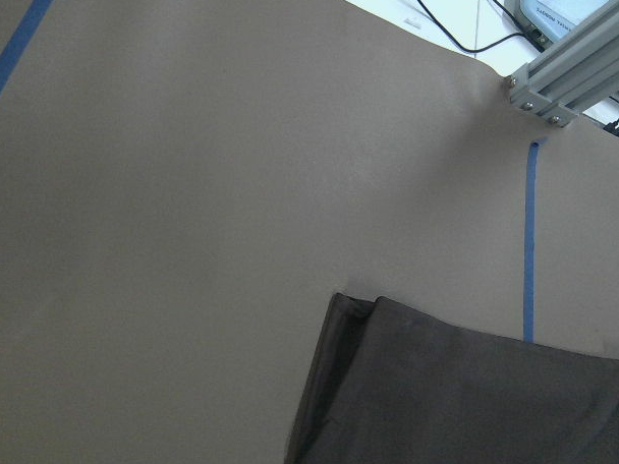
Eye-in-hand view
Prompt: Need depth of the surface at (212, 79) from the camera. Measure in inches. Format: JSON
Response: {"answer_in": 13.2}

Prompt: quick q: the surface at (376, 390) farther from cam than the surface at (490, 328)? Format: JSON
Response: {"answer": false}

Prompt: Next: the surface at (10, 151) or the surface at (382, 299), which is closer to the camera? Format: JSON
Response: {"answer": "surface at (10, 151)"}

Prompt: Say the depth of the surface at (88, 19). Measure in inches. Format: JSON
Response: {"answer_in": 12.3}

